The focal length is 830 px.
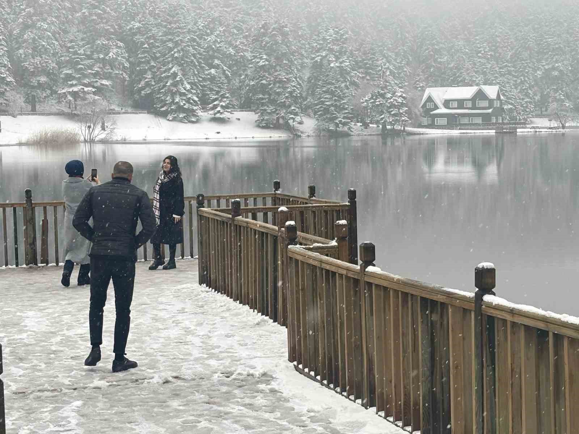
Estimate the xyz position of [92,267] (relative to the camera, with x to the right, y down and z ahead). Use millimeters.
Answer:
(-1793, 456, 7523)

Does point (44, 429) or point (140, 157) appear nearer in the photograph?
point (44, 429)

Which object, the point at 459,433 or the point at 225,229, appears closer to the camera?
the point at 459,433

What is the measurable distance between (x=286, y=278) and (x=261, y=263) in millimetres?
1579

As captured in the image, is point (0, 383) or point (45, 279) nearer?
point (0, 383)

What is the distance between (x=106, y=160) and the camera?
218 ft

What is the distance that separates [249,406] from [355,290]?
1244 mm

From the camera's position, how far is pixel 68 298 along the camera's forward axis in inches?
439

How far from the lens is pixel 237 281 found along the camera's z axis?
10.8 m

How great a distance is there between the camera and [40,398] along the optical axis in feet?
22.3

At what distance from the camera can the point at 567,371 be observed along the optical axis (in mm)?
4176

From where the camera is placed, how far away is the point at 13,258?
22.6 m

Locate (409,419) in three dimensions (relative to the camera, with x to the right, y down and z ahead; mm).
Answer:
(849, 1428, 5832)

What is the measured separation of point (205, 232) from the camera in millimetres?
11852

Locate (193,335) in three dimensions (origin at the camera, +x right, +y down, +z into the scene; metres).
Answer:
(-1.05, 1.30, 9.07)

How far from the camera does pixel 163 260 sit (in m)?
13.9

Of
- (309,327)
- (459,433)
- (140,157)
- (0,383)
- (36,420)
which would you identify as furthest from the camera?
(140,157)

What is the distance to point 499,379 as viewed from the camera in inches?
188

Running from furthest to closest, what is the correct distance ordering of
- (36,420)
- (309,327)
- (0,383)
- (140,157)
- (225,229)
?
(140,157), (225,229), (309,327), (36,420), (0,383)

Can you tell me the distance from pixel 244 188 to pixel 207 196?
30.9m

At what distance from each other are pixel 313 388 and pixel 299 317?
0.78m

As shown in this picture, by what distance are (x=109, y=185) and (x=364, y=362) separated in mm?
2862

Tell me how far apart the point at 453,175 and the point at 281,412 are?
160 ft
